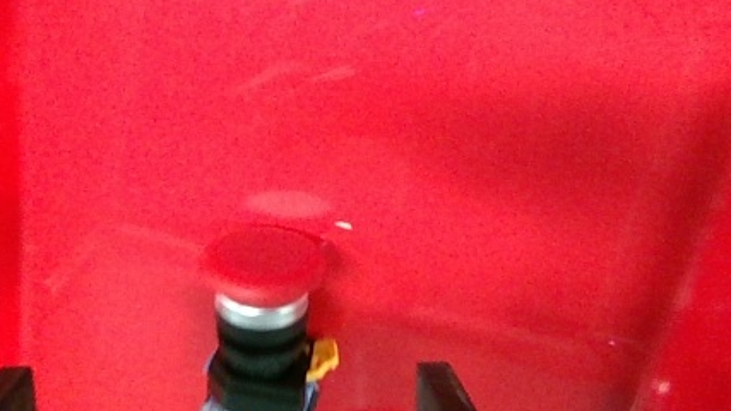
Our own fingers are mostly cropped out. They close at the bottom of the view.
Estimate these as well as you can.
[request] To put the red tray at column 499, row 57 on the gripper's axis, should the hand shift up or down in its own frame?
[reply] Up
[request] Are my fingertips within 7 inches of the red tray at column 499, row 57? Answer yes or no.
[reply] Yes
